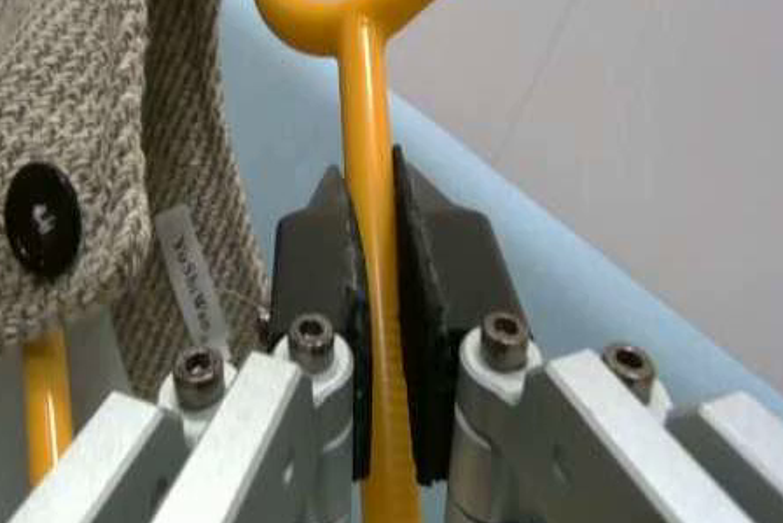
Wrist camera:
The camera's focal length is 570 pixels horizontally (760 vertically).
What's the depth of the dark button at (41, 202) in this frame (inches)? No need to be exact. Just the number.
5
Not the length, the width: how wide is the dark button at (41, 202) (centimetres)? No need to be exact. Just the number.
2
